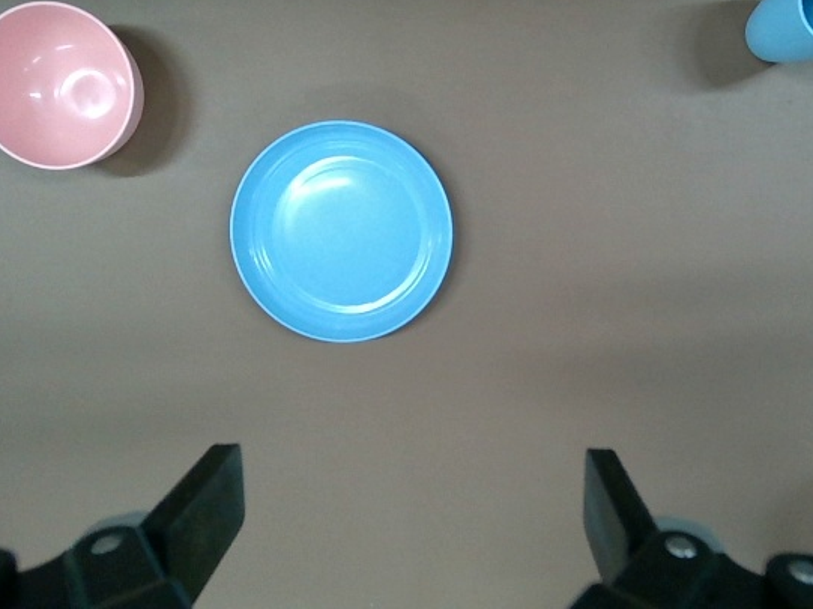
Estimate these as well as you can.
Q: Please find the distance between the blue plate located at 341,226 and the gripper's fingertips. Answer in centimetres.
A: 39.7
